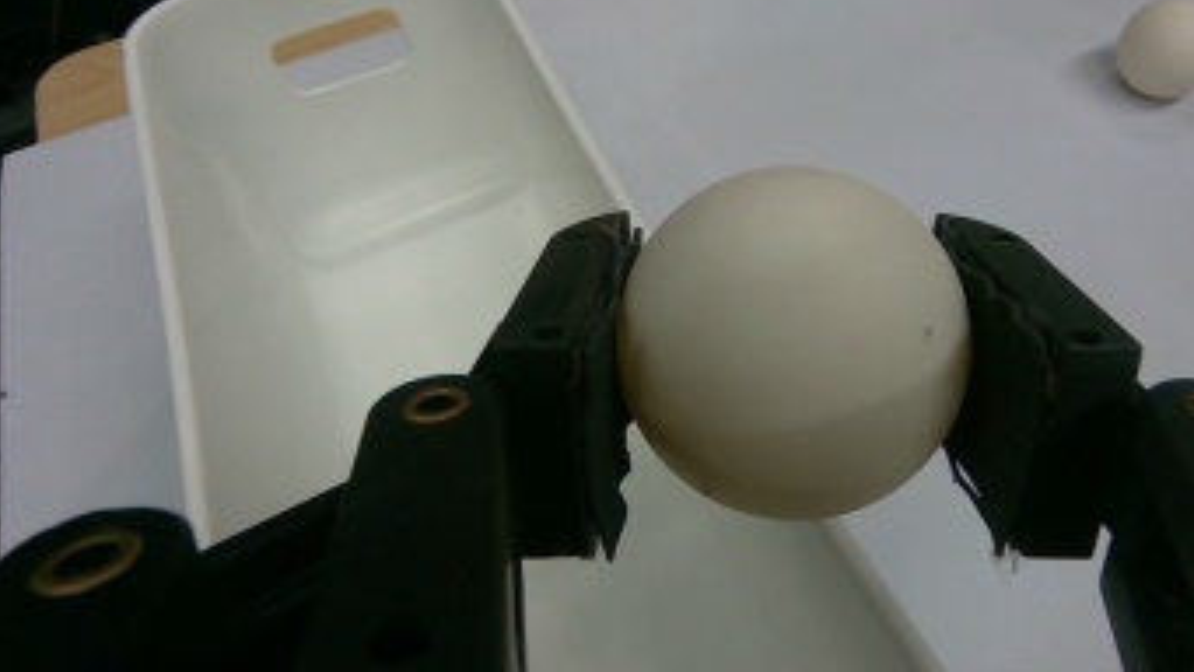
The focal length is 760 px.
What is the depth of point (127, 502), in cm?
22.6
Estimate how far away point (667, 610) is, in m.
0.204
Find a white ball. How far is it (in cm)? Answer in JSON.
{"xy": [796, 313], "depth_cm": 7.8}
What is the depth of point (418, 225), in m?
0.284
